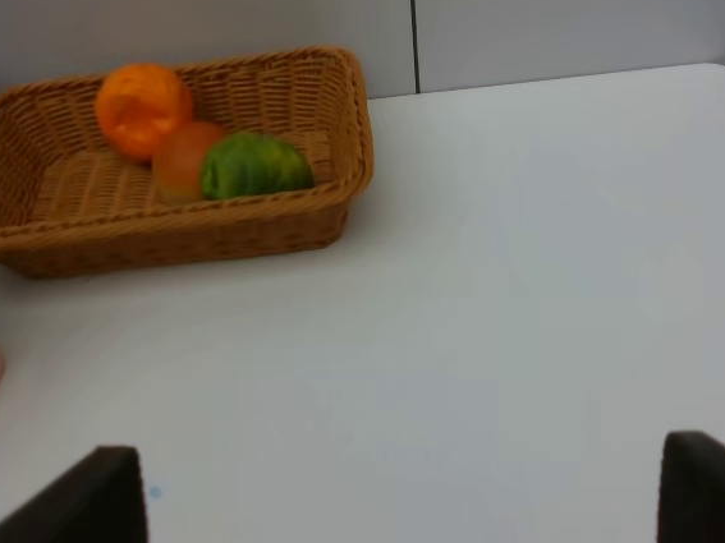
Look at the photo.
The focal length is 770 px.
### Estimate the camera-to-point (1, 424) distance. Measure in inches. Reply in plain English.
18.9 in from the camera.

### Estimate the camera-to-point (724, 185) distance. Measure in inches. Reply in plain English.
22.0 in from the camera.

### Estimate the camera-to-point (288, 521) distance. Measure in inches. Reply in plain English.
16.2 in from the camera.

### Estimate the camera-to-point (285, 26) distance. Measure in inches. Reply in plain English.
24.6 in from the camera.

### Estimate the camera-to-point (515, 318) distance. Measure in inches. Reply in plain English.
19.4 in from the camera.

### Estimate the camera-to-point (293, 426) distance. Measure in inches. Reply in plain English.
17.9 in from the camera.

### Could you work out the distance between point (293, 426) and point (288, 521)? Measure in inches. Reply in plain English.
2.4 in or so.

